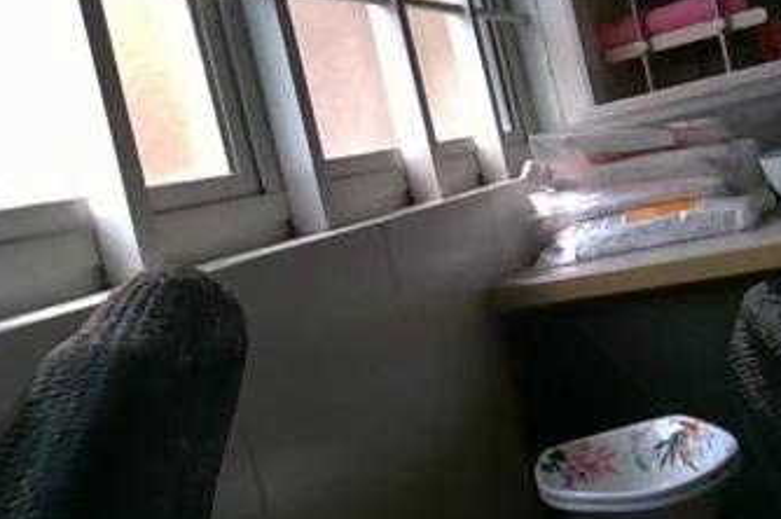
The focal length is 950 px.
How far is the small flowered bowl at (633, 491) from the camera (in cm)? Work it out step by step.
Physical size ~ 12.8 cm
Opposite edges: (560, 512), (740, 462)
Size in pixels = sqrt((740 - 560)**2 + (512 - 462)**2) = 187 px
Distance = focal length * physical size / size in pixels = 950 * 12.8 / 187 = 65.0 cm
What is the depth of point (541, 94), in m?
1.269
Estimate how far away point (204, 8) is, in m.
0.732
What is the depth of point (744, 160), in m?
0.867
